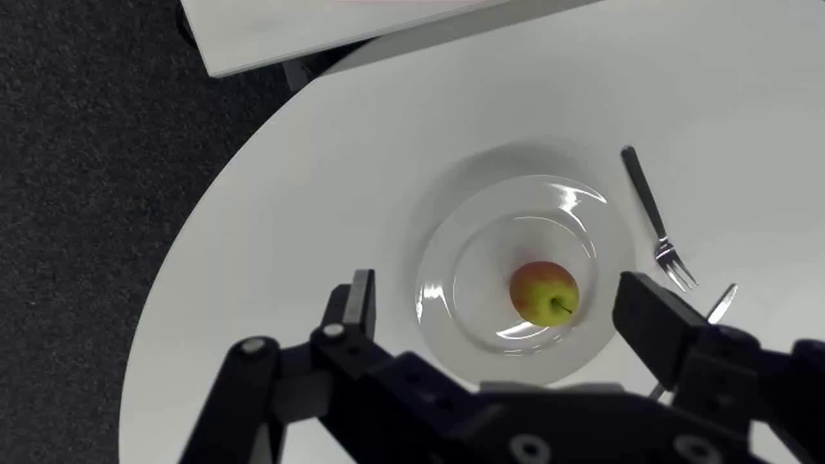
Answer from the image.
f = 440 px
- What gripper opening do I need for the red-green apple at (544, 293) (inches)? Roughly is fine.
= 3
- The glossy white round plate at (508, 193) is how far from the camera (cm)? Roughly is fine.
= 46
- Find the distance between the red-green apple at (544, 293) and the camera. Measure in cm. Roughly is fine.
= 43
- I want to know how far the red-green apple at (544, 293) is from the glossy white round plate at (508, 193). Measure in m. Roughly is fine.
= 0.11
